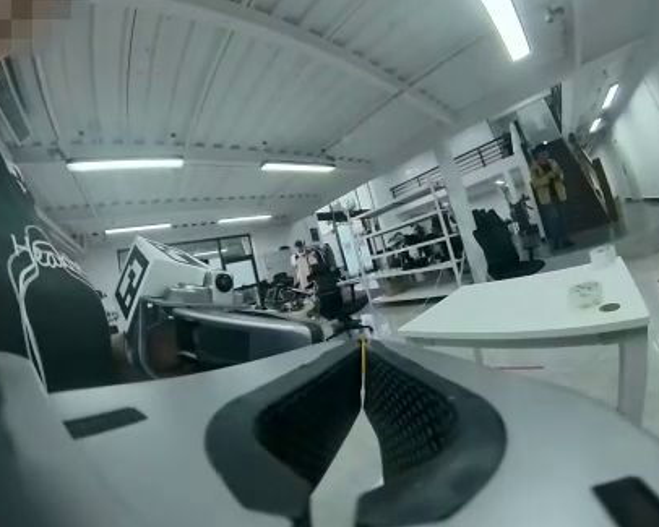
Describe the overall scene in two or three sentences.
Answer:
The view looks past a gripper's dark, textured fingers into a bright indoor workspace with a white ceiling and strip lights. A table stands on the right, with office chairs and shelving behind it. Farther back there are windows, a railing on an upper level and a person in a yellowish jacket.
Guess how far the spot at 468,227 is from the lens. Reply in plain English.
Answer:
It's 3.3 m away.
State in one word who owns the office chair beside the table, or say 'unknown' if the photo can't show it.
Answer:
Unknown
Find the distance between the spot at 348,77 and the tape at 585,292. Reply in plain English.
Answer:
That's roughly 2.5 m.
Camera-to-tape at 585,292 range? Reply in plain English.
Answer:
0.4 m or so.
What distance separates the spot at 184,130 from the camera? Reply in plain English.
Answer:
The depth is 2.2 m.
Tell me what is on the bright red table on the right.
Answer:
The table is white, not red; a few small items are on it.
